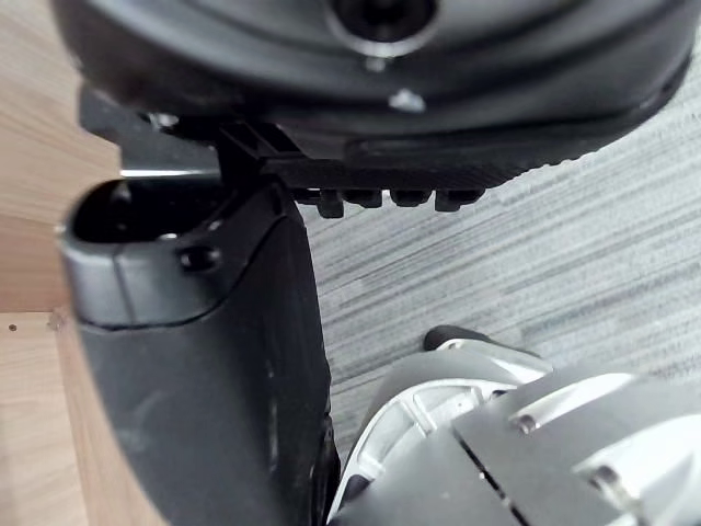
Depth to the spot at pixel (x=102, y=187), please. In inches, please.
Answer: 2.0
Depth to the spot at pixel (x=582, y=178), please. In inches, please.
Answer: 20.5
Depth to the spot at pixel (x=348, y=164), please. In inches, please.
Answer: 2.5
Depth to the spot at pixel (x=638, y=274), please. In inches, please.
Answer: 19.2
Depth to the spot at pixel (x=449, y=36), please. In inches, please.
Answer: 1.5
